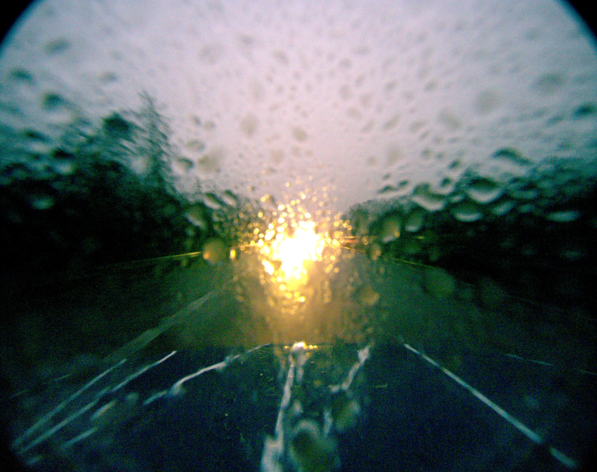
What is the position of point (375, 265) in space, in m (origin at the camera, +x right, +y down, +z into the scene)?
(4.04, 1.45, 11.13)

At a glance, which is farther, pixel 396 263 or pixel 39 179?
pixel 39 179

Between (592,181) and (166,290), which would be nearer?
(166,290)

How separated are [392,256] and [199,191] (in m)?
79.3

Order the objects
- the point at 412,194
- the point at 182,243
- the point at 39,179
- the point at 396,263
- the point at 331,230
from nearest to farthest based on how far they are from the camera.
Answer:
the point at 331,230 → the point at 396,263 → the point at 182,243 → the point at 39,179 → the point at 412,194

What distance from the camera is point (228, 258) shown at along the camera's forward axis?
17561mm

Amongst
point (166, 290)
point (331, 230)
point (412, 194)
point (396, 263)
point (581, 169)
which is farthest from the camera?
point (412, 194)

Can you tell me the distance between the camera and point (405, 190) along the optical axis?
66.9 meters

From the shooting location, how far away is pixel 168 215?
3408 cm

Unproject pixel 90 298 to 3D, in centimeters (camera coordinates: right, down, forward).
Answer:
(-638, 182, 638)

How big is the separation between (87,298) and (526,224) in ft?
149

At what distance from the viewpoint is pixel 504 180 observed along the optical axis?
47602mm

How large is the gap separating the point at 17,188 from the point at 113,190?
755 cm

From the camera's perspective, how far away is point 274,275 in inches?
364

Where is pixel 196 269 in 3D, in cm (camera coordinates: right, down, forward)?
(-576, 175, 1175)

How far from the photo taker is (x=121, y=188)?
931 inches

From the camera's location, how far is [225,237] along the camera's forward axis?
101ft

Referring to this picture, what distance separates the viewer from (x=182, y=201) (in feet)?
120

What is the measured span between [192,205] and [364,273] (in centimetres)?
2206

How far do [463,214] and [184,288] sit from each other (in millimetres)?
62698

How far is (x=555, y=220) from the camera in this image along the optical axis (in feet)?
87.6

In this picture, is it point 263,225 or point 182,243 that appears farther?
point 263,225

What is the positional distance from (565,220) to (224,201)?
58.8 metres
